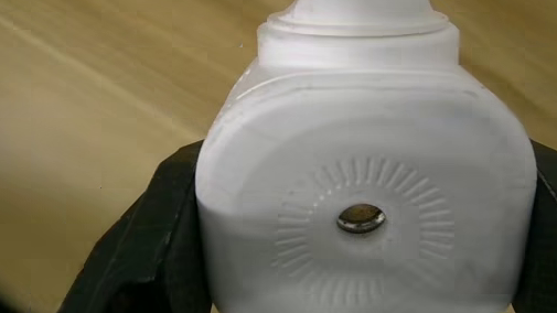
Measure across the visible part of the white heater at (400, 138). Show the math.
True size ≈ 5.3 cm
Endpoints: (250, 66), (531, 202)
Apparent size = sqrt((531 - 250)^2 + (202 - 66)^2) = 312 px
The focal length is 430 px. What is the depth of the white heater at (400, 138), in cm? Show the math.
Depth = focal length * true size / apparent size = 430 * 5.3 / 312 = 7.3 cm
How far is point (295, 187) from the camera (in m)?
0.07
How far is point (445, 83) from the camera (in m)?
0.07
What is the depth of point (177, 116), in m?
0.17
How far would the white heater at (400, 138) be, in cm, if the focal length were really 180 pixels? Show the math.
Depth = focal length * true size / apparent size = 180 * 5.3 / 312 = 3.1 cm
